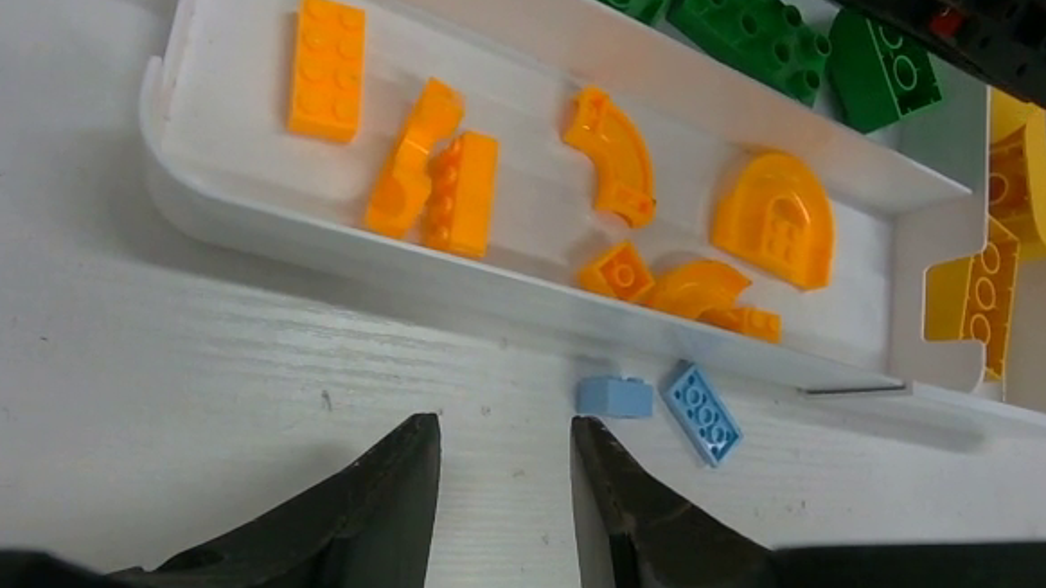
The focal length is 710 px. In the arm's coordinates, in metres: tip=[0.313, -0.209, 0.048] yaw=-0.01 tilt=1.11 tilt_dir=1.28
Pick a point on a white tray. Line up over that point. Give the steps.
White tray: at (468, 18)
Going straight down, the gripper lands at: (439, 436)
Offset right in the picture ≈ 0.002 m
Offset up in the picture ≈ 0.114 m
Picture right, in the arm's axes = (cos(yaw), sin(yaw)) = (cos(-0.01), sin(-0.01)) = (1.000, -0.010)
Picture up, in the arm's axes = (-sin(yaw), cos(yaw)) = (0.010, 1.000)
Move = offset right × picture right + offset up × picture up = 0.002 × (1.000, -0.010) + 0.114 × (0.010, 1.000) = (0.003, 0.114) m
Target = tip + move = (0.313, -0.209) + (0.003, 0.114) = (0.316, -0.095) m
Distance to move = √(0.003² + 0.114²) = 0.114 m
Lined up to begin with (within 0.02 m)? 0.114 ≥ 0.02, so no
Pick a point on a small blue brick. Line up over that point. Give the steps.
Small blue brick: at (694, 405)
Going straight down, the gripper lands at: (439, 436)
Offset right in the picture ≈ 0.085 m
Offset up in the picture ≈ 0.011 m
Picture right, in the arm's axes = (cos(yaw), sin(yaw)) = (cos(-0.01), sin(-0.01)) = (1.000, -0.010)
Picture up, in the arm's axes = (-sin(yaw), cos(yaw)) = (0.010, 1.000)
Move = offset right × picture right + offset up × picture up = 0.085 × (1.000, -0.010) + 0.011 × (0.010, 1.000) = (0.085, 0.010) m
Target = tip + move = (0.313, -0.209) + (0.085, 0.010) = (0.398, -0.199) m
Distance to move = √(0.085² + 0.010²) = 0.086 m
Lined up to begin with (within 0.02 m)? 0.086 ≥ 0.02, so no
